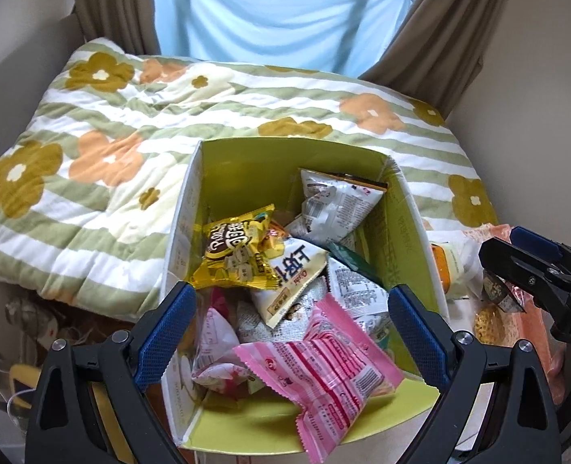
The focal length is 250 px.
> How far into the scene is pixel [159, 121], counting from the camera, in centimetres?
70.5
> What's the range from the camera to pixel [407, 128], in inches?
35.2
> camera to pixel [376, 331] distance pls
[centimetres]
22.2
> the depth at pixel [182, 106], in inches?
29.5
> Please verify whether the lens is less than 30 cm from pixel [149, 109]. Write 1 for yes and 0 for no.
0
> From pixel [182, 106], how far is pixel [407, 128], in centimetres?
89.4
